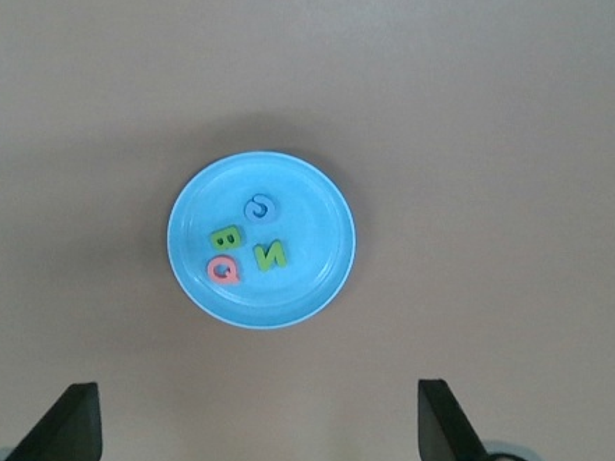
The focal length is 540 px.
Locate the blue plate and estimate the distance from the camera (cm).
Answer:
[313, 220], 58.4 cm

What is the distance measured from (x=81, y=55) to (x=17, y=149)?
12.3 centimetres

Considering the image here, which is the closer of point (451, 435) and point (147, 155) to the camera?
point (451, 435)

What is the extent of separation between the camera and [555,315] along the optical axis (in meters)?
0.637

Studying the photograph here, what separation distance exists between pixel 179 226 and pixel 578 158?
431 millimetres

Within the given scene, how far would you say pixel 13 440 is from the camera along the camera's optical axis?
0.662 meters

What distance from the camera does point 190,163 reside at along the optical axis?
1.852 feet

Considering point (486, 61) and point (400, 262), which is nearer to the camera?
point (486, 61)

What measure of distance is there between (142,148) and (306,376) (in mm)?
323

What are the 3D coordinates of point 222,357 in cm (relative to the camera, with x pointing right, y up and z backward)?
(-10.0, -14.7, -63.7)

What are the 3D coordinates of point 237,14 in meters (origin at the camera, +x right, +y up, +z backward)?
(-0.069, 0.214, -0.519)

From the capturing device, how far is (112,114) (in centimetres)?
54.5

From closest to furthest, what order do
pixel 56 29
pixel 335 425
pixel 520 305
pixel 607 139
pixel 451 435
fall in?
pixel 451 435, pixel 56 29, pixel 607 139, pixel 520 305, pixel 335 425

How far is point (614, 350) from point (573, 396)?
0.242 feet

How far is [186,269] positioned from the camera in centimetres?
58.3

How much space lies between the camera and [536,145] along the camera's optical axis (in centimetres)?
57.2

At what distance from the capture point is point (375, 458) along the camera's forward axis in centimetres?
69.0

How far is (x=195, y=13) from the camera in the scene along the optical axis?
517mm
